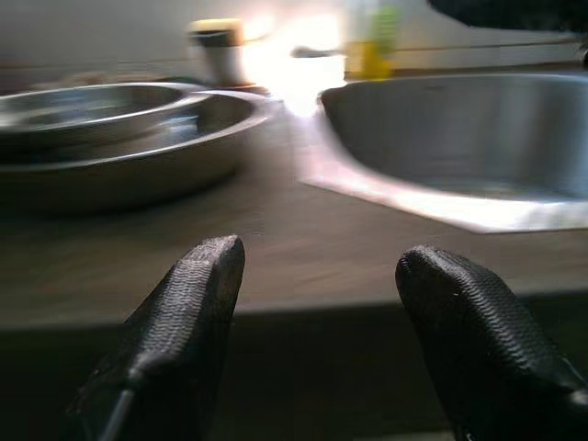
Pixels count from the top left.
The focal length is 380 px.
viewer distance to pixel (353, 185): 20.1 centimetres.
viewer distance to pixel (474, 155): 61.3 centimetres.
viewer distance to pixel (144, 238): 16.0 centimetres.
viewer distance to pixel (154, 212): 18.2 centimetres.
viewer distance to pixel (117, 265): 14.3 centimetres.
